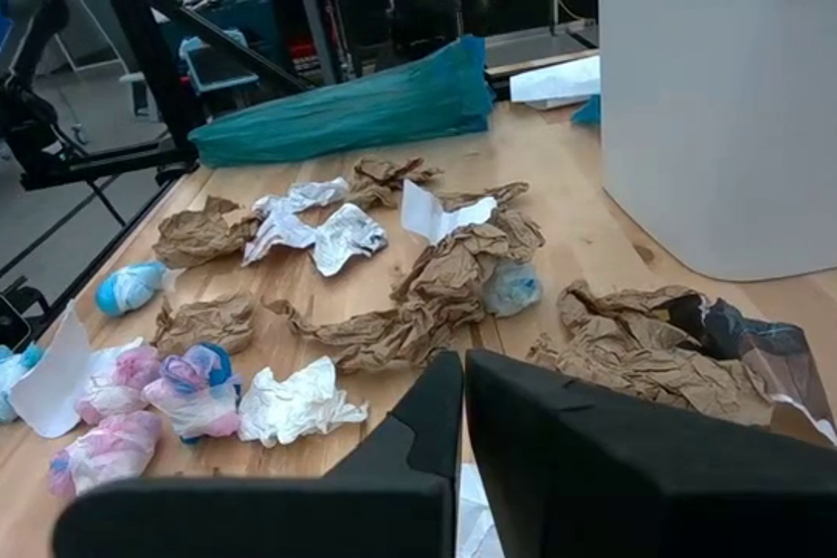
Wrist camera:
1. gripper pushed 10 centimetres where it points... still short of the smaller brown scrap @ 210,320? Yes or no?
yes
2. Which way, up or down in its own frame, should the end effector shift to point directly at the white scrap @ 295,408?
Move down.
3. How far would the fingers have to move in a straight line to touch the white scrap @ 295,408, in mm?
approx 199 millimetres
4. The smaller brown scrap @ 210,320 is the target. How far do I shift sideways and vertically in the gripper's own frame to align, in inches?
It's 6.5 inches left and 4.1 inches down.
